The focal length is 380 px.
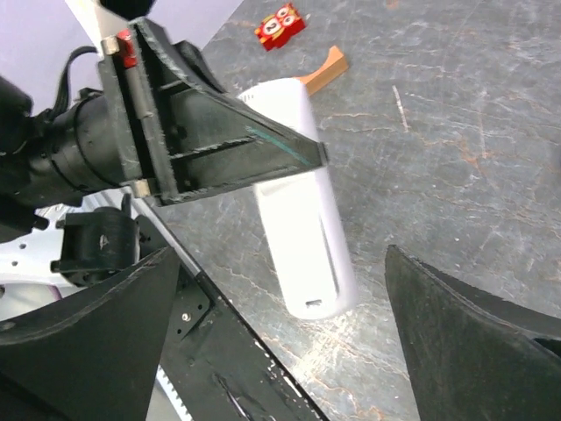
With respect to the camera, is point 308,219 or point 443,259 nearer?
point 308,219

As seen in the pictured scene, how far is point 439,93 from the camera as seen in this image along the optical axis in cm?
43.7

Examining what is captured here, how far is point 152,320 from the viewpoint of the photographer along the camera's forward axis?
120 millimetres

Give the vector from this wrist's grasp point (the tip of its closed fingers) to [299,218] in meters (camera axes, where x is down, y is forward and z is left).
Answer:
(-0.013, 0.063, -0.011)

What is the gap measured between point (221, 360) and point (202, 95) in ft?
1.08

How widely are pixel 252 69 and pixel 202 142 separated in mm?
411

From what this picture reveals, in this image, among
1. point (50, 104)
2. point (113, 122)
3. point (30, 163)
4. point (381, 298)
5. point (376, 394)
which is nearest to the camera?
point (113, 122)

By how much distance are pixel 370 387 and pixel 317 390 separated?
2.13 inches

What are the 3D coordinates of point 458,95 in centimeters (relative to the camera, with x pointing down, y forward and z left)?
(-13.1, 42.7, -20.2)

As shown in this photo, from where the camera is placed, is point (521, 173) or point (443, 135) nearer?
point (521, 173)

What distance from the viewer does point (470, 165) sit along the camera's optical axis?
39.5 centimetres

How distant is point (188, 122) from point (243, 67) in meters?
0.42

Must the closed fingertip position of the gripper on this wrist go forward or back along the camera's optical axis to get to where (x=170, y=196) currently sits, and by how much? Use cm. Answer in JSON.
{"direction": "forward", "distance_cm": 5.4}

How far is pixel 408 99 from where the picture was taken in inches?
17.78

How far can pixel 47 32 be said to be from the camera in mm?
538

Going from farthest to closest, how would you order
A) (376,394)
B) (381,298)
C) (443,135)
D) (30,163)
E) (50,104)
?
(50,104) → (443,135) → (381,298) → (376,394) → (30,163)

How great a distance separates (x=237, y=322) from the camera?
17.59 inches

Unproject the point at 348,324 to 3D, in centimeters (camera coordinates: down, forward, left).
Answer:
(11.9, 39.3, -7.1)

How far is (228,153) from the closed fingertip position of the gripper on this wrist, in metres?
0.08

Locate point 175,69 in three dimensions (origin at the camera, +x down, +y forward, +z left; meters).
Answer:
(-0.073, 0.197, 0.055)

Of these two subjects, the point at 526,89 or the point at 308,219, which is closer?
the point at 308,219

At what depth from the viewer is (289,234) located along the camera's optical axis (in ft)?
0.70

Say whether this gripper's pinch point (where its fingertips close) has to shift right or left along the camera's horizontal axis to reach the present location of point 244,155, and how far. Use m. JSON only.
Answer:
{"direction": "left", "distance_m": 0.020}

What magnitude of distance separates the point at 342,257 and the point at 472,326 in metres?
0.14

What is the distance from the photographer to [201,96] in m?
0.21

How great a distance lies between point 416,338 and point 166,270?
0.284ft

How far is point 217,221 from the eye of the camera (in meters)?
0.51
